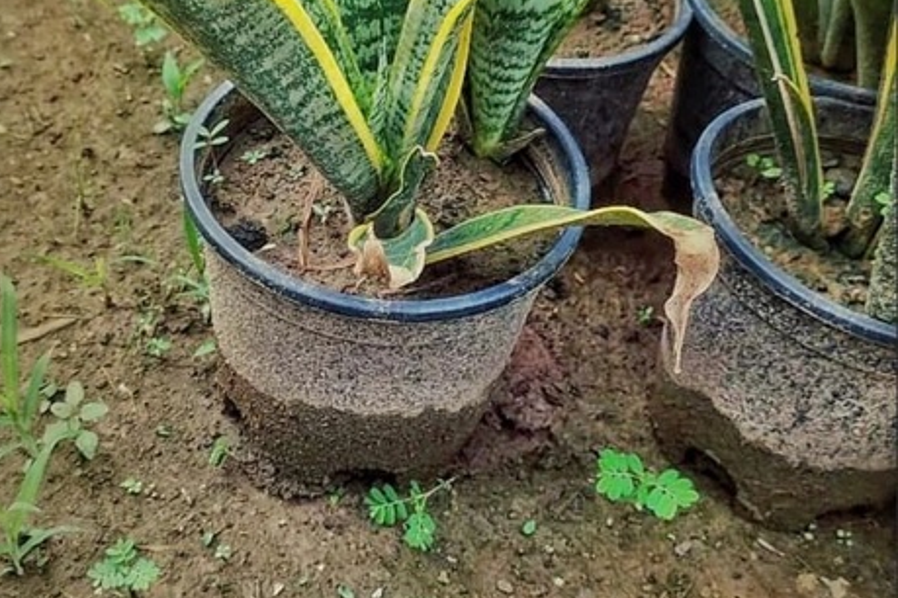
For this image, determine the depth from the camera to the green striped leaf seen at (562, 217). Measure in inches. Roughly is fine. 40
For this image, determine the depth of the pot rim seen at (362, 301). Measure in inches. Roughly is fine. 41
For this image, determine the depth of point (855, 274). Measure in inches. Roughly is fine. 46
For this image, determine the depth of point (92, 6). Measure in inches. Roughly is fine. 60
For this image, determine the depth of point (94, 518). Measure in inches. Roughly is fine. 45
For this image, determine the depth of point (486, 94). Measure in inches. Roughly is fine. 44
